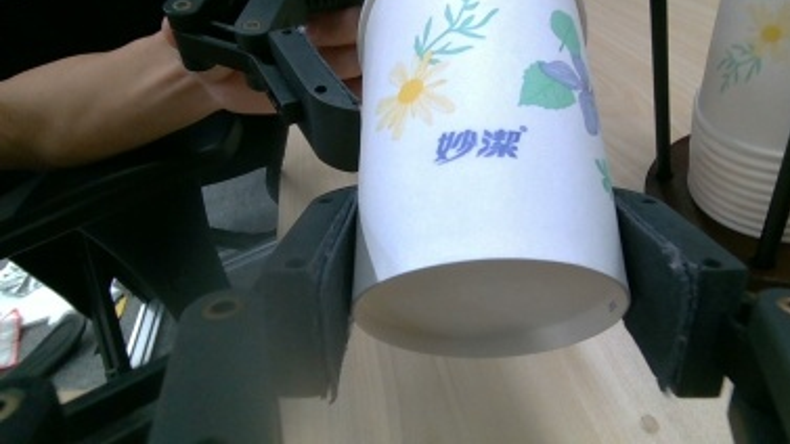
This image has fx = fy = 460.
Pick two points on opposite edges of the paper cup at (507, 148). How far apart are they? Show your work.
True size ≈ 4.2 cm
Edges: (361, 148), (602, 148)
Size in the image = 602 − 361 = 241 px
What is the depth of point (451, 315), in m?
0.08
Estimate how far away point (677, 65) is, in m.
0.32
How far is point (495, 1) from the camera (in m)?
0.08
